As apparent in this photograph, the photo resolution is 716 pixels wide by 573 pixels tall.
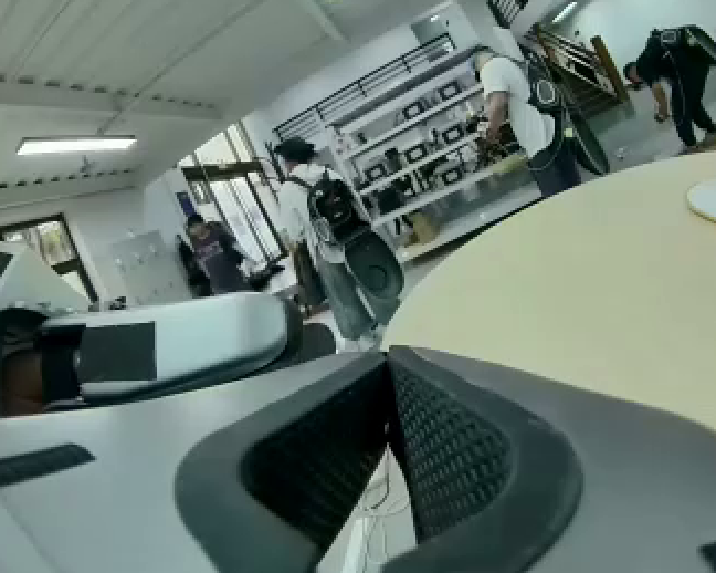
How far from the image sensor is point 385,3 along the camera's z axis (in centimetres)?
295.9

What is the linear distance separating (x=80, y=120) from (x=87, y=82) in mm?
525

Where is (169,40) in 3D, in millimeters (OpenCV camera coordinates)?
(-1692, -1940, 2133)

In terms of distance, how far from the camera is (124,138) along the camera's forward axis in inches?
109.62

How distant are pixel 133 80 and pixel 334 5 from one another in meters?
2.192

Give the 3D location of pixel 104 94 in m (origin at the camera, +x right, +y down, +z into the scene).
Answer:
(-2.436, -1.589, 2.378)

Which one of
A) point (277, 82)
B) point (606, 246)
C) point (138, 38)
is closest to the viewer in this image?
point (606, 246)

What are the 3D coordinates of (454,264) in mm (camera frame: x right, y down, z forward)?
(294, -60, 1011)

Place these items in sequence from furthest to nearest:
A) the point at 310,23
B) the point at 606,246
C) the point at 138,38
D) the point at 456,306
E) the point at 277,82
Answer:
1. the point at 277,82
2. the point at 310,23
3. the point at 138,38
4. the point at 456,306
5. the point at 606,246

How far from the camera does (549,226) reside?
860 millimetres

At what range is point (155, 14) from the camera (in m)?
1.742

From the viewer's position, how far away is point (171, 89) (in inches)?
115.35

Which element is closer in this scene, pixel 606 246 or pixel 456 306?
pixel 606 246

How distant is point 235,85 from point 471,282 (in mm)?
4087

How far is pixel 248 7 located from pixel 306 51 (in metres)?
1.423

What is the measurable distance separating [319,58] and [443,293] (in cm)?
383.5

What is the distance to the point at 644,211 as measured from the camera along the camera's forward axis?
2.025 ft

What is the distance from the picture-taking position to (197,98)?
11.241ft

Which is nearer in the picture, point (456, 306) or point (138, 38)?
point (456, 306)

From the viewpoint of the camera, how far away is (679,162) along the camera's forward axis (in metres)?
0.646

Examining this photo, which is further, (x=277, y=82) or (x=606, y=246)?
(x=277, y=82)

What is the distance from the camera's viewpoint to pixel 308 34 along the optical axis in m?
3.045

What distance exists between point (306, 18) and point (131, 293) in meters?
3.899
